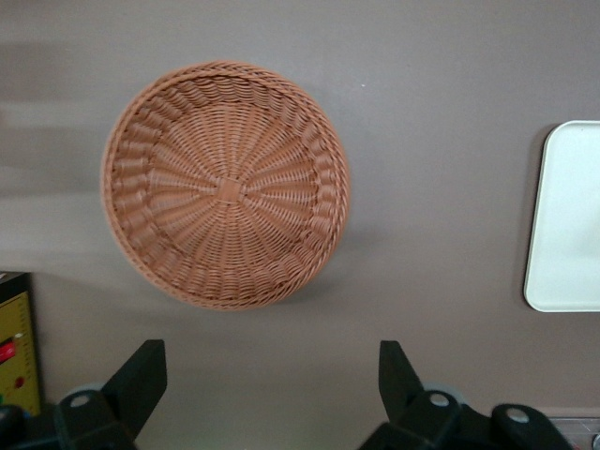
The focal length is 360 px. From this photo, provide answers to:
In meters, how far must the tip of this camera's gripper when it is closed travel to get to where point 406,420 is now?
0.079

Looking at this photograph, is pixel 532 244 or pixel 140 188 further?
pixel 532 244

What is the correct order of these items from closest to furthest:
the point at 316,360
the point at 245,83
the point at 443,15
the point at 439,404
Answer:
the point at 439,404 → the point at 245,83 → the point at 443,15 → the point at 316,360

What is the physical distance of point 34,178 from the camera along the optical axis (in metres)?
0.474

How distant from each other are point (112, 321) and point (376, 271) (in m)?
0.383

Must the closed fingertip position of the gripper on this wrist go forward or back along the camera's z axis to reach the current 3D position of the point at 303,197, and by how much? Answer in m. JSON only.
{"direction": "forward", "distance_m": 0.313}

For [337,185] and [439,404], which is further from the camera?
[337,185]

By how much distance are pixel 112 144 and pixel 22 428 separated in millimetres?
379

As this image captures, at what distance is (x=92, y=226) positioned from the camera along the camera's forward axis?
48.9 centimetres

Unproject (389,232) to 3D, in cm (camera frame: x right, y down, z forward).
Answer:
(12.0, 0.3, 50.1)

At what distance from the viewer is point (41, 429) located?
0.099m

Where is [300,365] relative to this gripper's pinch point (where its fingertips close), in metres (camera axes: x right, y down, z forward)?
(0.009, 0.148, 0.375)

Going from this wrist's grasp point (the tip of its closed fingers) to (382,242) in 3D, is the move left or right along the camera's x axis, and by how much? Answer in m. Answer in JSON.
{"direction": "right", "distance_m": 0.122}

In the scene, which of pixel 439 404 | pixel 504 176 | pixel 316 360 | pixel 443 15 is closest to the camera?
pixel 439 404

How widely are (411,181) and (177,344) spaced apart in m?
0.403

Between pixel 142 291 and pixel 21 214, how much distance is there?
0.612ft

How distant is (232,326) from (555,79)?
0.546 meters

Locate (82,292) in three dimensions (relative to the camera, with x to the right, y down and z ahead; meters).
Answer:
(-0.310, 0.089, 0.507)

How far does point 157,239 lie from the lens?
0.475 metres

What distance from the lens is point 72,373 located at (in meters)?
0.531

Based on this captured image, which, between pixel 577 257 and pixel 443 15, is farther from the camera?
pixel 577 257

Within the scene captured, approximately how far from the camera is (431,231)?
50.3cm

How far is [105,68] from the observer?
0.450 m

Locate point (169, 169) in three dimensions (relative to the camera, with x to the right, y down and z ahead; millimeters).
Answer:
(-171, -78, 466)

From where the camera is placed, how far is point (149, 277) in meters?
0.448

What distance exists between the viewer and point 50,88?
1.486 ft

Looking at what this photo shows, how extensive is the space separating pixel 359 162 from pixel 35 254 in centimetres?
45.8
